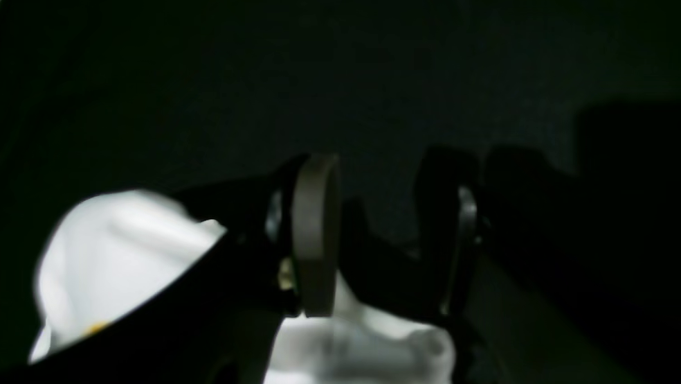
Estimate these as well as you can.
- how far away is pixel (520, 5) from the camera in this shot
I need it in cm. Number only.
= 17.5
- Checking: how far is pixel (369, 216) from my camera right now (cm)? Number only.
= 19.0
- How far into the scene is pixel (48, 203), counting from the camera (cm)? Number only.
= 32.1
